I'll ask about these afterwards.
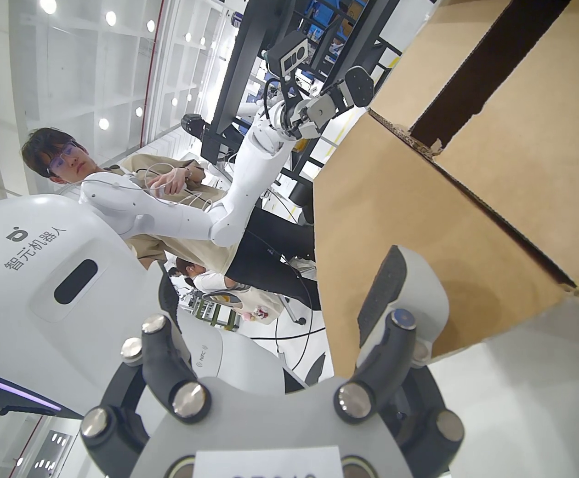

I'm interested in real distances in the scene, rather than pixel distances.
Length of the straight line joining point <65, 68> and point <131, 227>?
427.2 centimetres
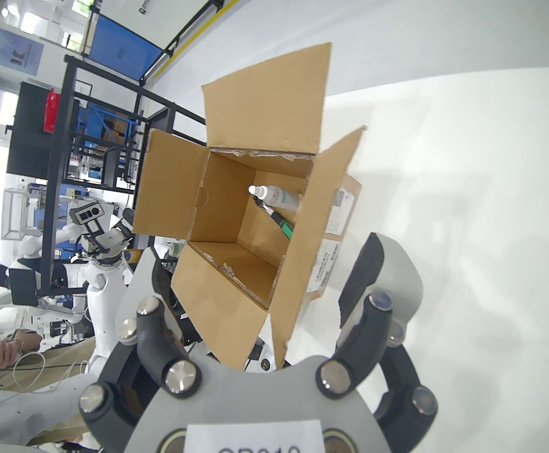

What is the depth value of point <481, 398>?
24.5 centimetres
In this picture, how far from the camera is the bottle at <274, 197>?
39.6 centimetres
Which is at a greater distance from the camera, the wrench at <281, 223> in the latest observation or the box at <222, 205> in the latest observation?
The box
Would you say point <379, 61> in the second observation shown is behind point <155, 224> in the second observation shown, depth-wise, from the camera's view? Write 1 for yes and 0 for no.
1
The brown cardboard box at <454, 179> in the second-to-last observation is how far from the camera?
13.0 centimetres
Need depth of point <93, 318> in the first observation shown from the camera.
25.5 centimetres
